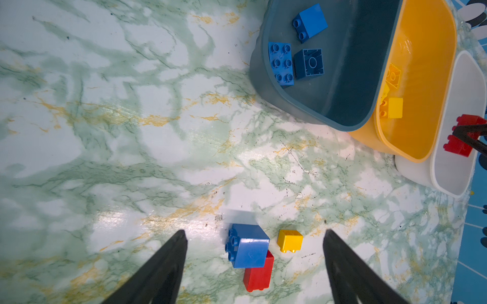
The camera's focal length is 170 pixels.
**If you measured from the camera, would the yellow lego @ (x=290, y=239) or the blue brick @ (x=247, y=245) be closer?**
the blue brick

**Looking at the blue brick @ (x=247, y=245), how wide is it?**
5.2 centimeters

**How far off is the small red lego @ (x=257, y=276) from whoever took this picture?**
21.8 centimeters

